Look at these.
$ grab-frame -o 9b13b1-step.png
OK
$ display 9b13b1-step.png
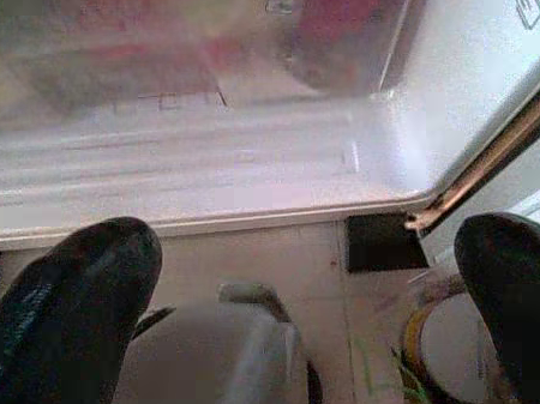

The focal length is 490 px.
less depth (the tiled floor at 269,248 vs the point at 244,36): point at 244,36
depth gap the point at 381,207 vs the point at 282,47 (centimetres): 10
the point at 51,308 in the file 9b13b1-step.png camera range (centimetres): 7
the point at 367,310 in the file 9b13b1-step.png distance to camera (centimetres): 59
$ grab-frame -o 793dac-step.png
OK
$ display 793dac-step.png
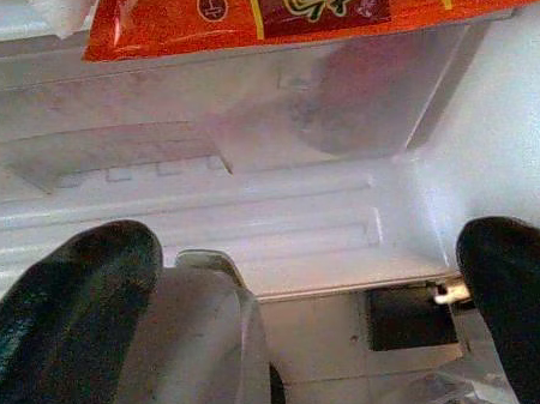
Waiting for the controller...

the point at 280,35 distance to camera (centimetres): 19
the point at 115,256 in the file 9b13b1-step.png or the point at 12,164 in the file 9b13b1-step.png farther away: point at 12,164 in the file 9b13b1-step.png
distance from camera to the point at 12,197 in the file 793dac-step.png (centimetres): 51
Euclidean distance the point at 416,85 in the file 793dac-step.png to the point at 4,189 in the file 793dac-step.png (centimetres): 40
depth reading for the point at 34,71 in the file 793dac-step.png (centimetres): 27
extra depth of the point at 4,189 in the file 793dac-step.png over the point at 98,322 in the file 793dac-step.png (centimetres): 41
